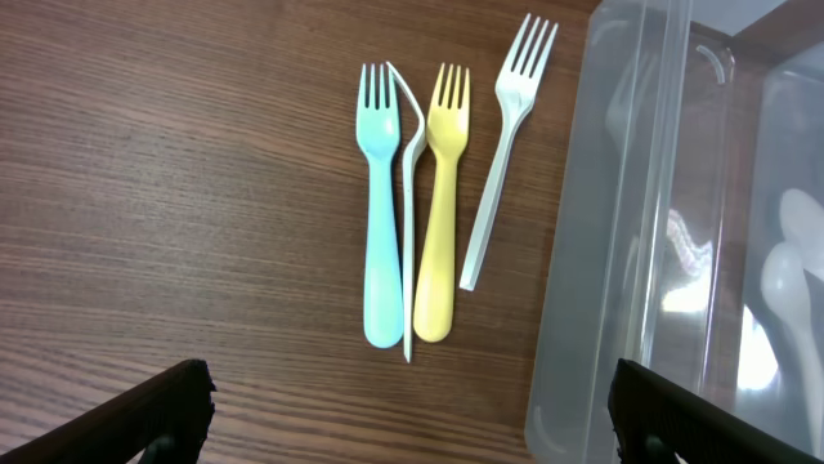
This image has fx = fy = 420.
1. To slide the blue fork at (379, 121) horizontally in the image until it touches the thin white fork at (519, 77), which way does the blue fork at (379, 121) move, left or right?
right
2. The arm must reach the blue fork at (379, 121), starting from the thin white fork at (519, 77); which direction across the image is that, left or right?
left
